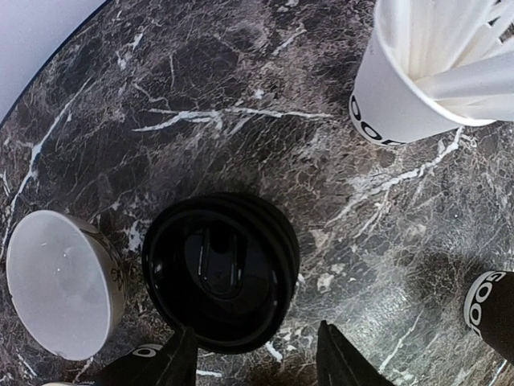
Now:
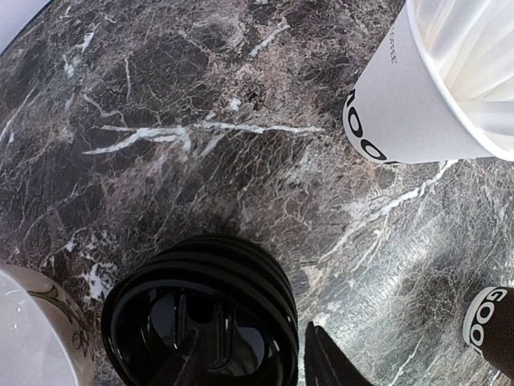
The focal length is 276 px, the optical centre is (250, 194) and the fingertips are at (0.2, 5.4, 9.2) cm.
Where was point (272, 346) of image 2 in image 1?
[271, 278]
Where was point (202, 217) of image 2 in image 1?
[229, 183]
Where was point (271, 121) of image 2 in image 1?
[288, 107]
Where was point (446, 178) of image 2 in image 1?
[445, 162]
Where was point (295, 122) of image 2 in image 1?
[308, 109]
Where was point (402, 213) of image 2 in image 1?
[402, 190]
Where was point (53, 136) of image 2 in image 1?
[107, 116]
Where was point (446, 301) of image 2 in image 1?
[446, 279]
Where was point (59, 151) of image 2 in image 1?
[111, 128]
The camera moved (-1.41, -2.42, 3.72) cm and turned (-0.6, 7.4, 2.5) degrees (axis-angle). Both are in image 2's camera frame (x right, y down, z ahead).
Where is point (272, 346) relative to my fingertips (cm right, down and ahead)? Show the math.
In image 1: (271, 278)
Lens distortion: too large to triangulate
Depth ≈ 10.0 cm
Right of the camera ≈ 0.9 cm
Down from the camera ≈ 6.2 cm
Offset = (right, down, depth) − fingertips = (0.9, 6.2, 10.0) − (0.2, 5.4, 9.2) = (0.7, 0.8, 0.8) cm
Between the fingers? maybe
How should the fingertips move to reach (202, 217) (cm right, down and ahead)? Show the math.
In image 1: (229, 183)
Lens distortion: small
Without the rotation = (229, 183) rotated by (0.6, -7.4, -2.5) degrees = (192, 182)
Shift in y = 182 − 217 = -35 px
Pixels from centre = 182 − 194 = -12 px
Depth = (focal length × move down − pixels from centre × move ahead) / shift = (276 × (-2.42) − (-12) × 3.72) / (-35) = (-667.92 − (-44.64)) / (-35) = -623.28 / (-35) = 17.8 cm
Right of the camera = (x − centre x) × depth / focal length = (202 − 250) × 17.8 / 276 = -3.1 cm
Down from the camera = (y − centre y) × depth / focal length = (217 − 194) × 17.8 / 276 = 1.5 cm
Offset = (right, down, depth) − fingertips = (-3.1, 1.5, 17.8) − (0.2, 5.4, 9.2) = (-3.3, -3.9, 8.6) cm
Between the fingers? no
